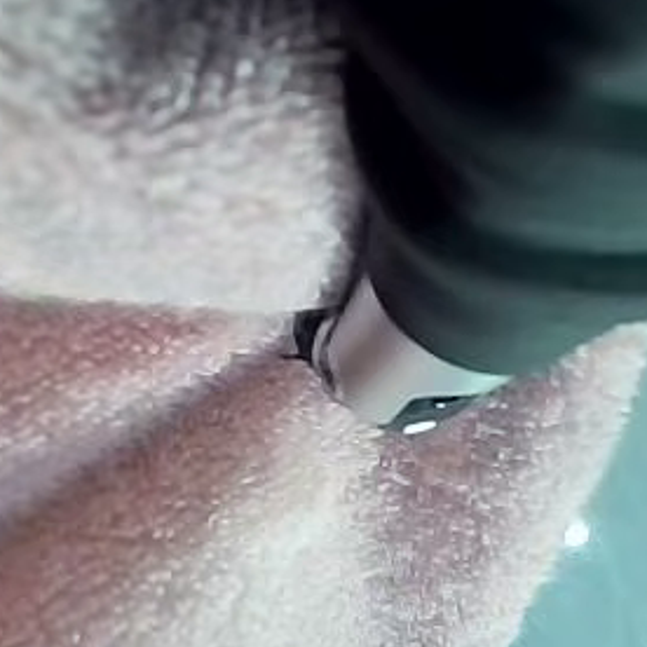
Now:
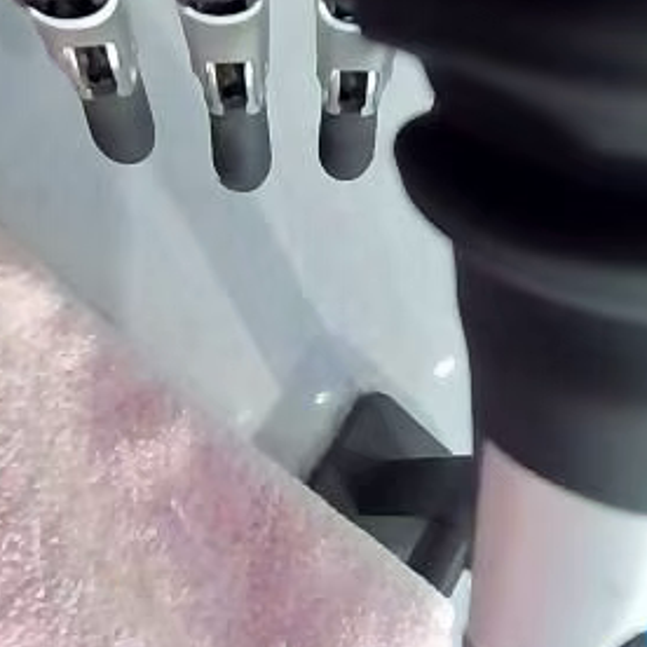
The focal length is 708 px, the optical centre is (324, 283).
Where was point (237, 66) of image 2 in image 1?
out of view
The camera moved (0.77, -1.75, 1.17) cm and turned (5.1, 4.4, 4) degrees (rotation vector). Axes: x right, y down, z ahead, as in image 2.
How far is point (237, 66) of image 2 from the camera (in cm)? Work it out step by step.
Match in image 1: out of view, so can't triangulate
Estimated depth ≈ 16.3 cm
